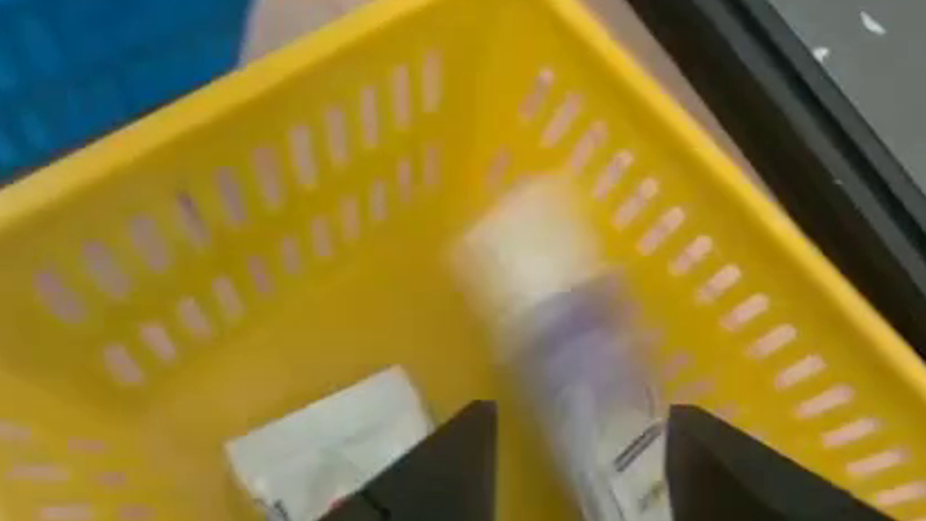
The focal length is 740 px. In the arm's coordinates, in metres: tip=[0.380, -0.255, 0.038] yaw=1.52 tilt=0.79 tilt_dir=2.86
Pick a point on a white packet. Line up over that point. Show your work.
White packet: at (322, 448)
Spot straight below the gripper: (530, 478)
Offset right in the image ≈ -0.040 m
Offset up in the image ≈ 0.000 m
Image right, in the arm's axes = (cos(yaw), sin(yaw)) = (cos(1.52), sin(1.52)) = (0.051, 0.999)
Image up, in the arm's axes = (-sin(yaw), cos(yaw)) = (-0.999, 0.051)
Move = offset right × image right + offset up × image up = -0.040 × (0.051, 0.999) + 0.000 × (-0.999, 0.051) = (-0.002, -0.040) m
New position = tip + move = (0.380, -0.255) + (-0.002, -0.040) = (0.378, -0.295) m
Distance to move = √((-0.002)² + (-0.040)²) = 0.040 m
Lined up before the move (within 0.02 m)? 0.040 ≥ 0.02, so no
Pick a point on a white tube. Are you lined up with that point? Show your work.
White tube: at (569, 382)
Spot straight below the gripper: (530, 478)
Offset right in the image ≈ 0.004 m
Offset up in the image ≈ 0.016 m
Image right, in the arm's axes = (cos(yaw), sin(yaw)) = (cos(1.52), sin(1.52)) = (0.051, 0.999)
Image up, in the arm's axes = (-sin(yaw), cos(yaw)) = (-0.999, 0.051)
Move = offset right × image right + offset up × image up = 0.004 × (0.051, 0.999) + 0.016 × (-0.999, 0.051) = (-0.016, 0.005) m
New position = tip + move = (0.380, -0.255) + (-0.016, 0.005) = (0.364, -0.250) m
Distance to move = √((-0.016)² + 0.005²) = 0.017 m
Lined up (within 0.02 m)? 0.017 < 0.02, so yes
